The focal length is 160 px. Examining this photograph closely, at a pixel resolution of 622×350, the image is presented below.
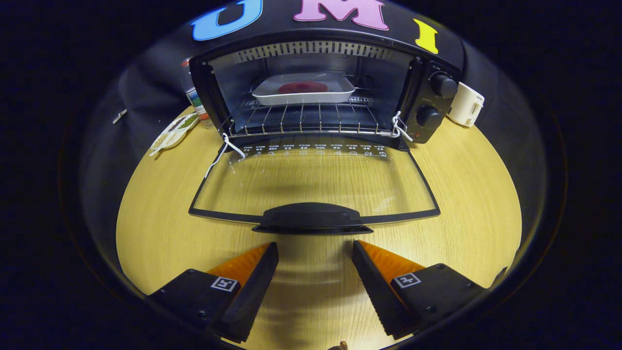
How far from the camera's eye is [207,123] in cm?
27.2

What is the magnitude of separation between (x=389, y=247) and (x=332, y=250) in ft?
0.22

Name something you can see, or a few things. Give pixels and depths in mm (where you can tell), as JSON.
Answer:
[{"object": "toaster oven", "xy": [428, 97], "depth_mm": 149}, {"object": "reddish food", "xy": [303, 87]}, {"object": "wire rack", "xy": [311, 121]}, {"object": "bottle", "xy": [194, 97]}, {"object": "wooden desk", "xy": [461, 194]}, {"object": "small dish", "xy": [173, 131]}]

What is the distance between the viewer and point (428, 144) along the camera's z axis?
25.3 centimetres

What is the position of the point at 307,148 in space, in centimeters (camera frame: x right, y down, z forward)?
(-1.1, -5.4, 22.5)

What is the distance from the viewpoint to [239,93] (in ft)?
0.69

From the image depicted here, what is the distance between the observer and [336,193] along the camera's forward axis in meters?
0.19

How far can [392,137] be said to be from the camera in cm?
20.5

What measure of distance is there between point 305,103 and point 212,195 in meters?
0.20

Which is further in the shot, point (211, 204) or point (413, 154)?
point (413, 154)

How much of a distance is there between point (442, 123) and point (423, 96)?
281 millimetres

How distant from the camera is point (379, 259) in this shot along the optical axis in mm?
104

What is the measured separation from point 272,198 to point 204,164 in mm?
153

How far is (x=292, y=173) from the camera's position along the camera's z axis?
202 mm

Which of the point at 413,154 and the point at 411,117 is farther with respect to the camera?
the point at 413,154

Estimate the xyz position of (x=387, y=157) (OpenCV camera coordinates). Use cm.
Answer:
(10.9, -4.1, 22.3)

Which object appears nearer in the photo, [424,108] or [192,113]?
[424,108]

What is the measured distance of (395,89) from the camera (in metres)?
0.17
